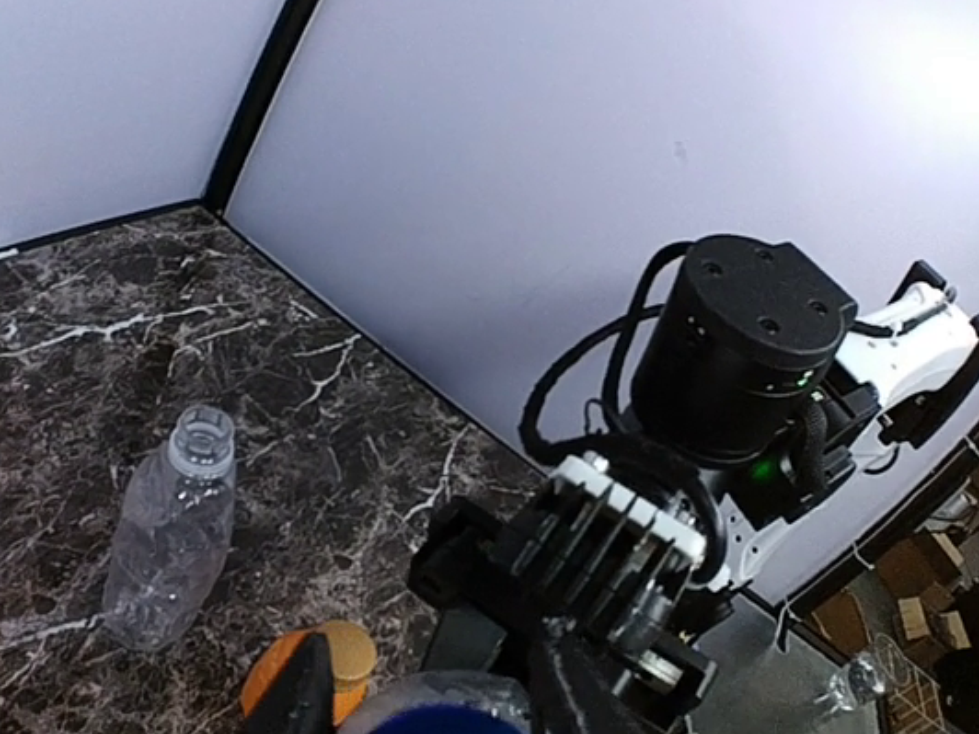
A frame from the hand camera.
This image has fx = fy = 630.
Query: If we only count the gripper's forward direction, how far is the bottle near column 172, row 539 from the fingertips, in mm? Reply in plain English.
Result: To be level with the bottle near column 172, row 539, the gripper must still advance 155mm.
Query: Which way is the bottle near column 172, row 539 from the fingertips, left or right, and how far, in mm? Reply in plain English.
Result: The TCP must translate sideways to align with the bottle near column 172, row 539, by 128mm left.
Query: Hey, is the blue cap near column 433, row 731 within 7mm of your fingertips right now?
Result: no
